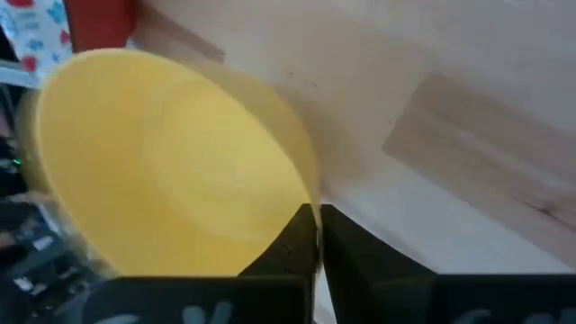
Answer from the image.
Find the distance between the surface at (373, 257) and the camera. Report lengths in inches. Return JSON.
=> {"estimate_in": 2.6}
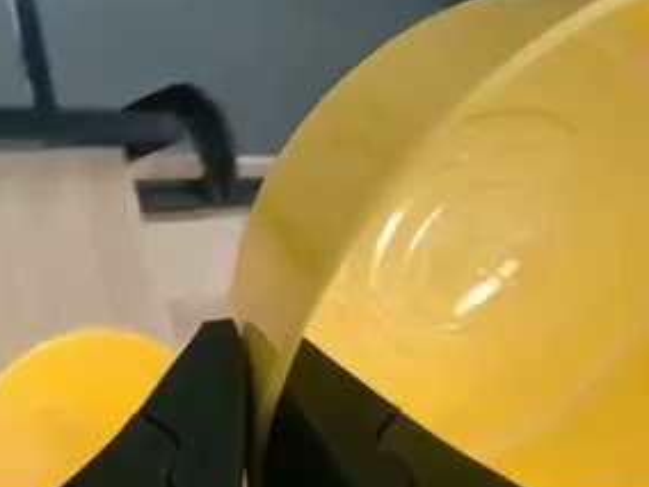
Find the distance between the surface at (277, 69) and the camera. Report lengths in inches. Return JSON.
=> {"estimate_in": 95.7}
